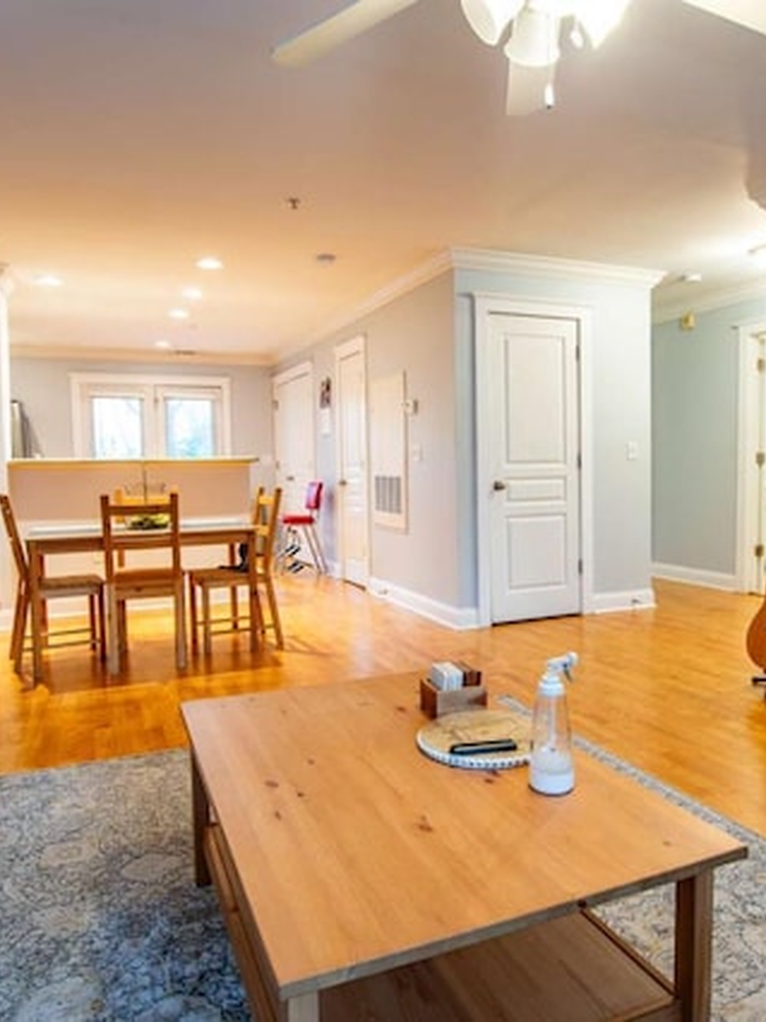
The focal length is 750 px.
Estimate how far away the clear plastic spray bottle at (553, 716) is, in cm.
143.5
